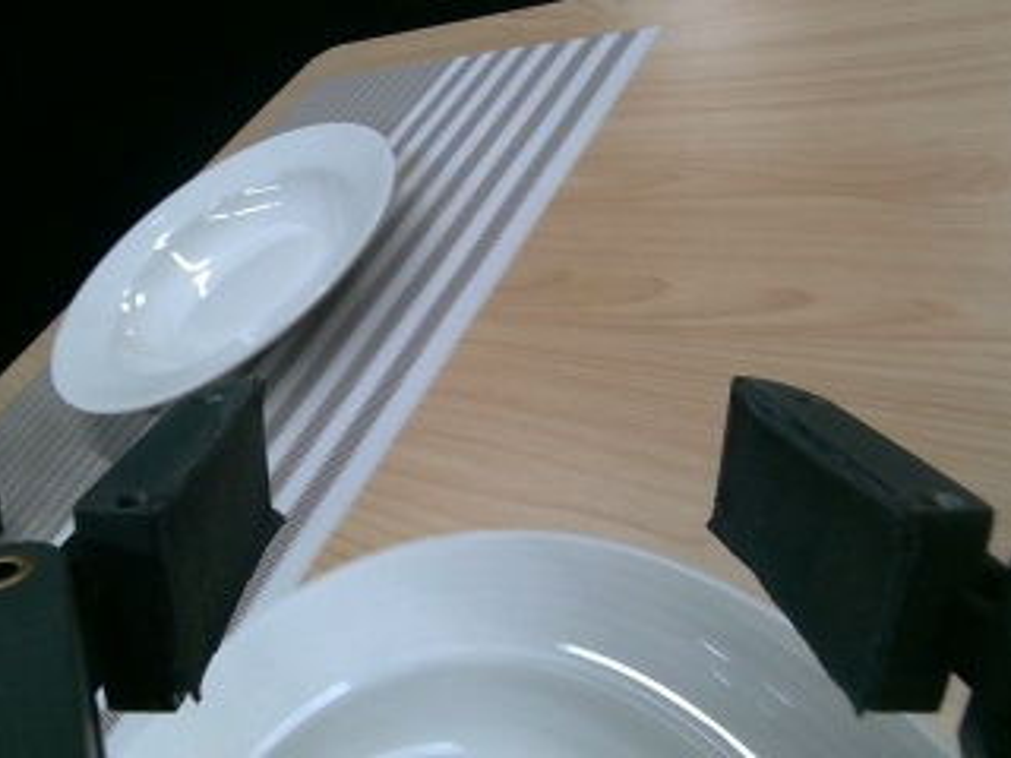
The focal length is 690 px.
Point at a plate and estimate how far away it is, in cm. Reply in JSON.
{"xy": [235, 254], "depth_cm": 40.3}
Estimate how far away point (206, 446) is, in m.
0.08
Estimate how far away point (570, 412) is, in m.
0.24
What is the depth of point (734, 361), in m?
0.22
